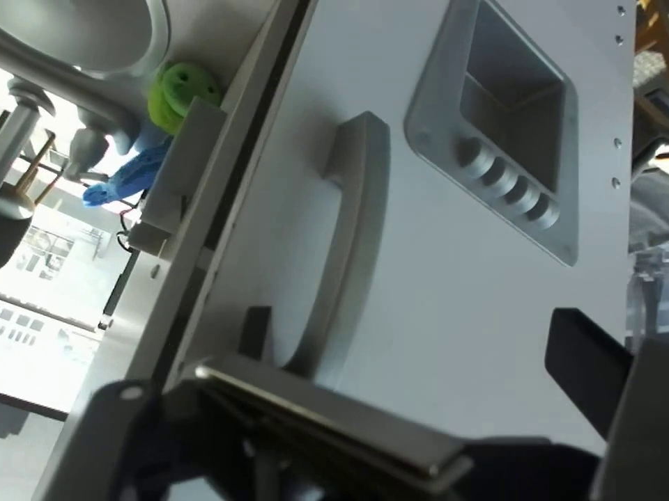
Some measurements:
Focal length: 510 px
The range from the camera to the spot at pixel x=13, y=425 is 298.1 cm.
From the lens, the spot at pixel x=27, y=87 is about 38.7 cm away.
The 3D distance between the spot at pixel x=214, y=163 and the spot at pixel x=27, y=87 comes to 26.5 cm.
